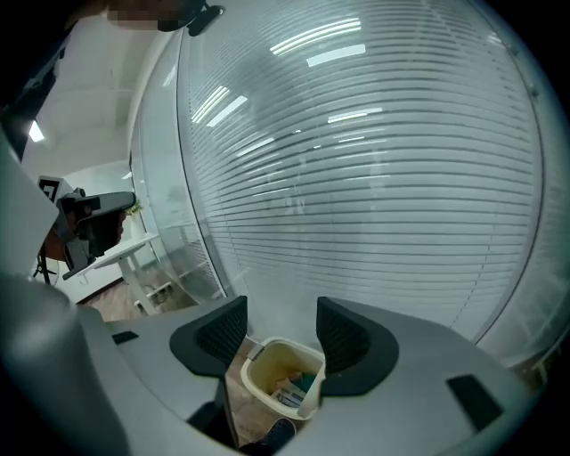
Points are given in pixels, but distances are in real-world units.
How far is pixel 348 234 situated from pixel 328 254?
6.7cm

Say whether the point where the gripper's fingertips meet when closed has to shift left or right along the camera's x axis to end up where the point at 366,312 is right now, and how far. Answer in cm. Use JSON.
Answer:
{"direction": "right", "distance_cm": 5.0}

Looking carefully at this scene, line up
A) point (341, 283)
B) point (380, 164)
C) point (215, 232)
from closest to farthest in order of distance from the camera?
point (380, 164), point (341, 283), point (215, 232)

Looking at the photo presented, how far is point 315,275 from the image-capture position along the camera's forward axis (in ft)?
1.095

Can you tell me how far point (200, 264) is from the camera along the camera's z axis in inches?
26.11

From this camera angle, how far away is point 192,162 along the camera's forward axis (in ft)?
1.405

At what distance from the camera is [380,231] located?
0.221m

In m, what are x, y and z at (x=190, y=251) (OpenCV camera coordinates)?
(-0.557, 0.135, 0.684)

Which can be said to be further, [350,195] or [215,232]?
[215,232]

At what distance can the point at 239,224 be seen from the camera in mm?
410

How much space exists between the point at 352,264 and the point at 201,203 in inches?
21.80

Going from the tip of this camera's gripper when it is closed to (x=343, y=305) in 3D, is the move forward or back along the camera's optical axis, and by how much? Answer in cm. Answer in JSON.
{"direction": "back", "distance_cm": 3.6}

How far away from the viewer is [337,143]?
0.673 feet

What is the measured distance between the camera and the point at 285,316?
0.473 meters

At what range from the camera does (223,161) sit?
1.153ft

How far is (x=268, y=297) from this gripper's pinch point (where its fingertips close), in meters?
0.428

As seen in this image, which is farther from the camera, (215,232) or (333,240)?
(215,232)

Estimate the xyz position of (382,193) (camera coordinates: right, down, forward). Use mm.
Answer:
(167, -60, 199)

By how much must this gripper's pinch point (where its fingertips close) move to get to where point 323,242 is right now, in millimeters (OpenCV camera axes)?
(91, -21, 184)

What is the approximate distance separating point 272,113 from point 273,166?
11.9cm

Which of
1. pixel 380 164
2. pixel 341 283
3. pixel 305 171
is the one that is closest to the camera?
pixel 380 164

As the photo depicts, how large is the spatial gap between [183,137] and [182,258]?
777mm

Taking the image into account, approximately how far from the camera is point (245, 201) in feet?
1.190

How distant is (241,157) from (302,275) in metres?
0.354

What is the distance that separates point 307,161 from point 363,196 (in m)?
0.124

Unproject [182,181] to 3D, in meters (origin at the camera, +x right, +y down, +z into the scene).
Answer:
(-0.466, -0.213, 0.500)
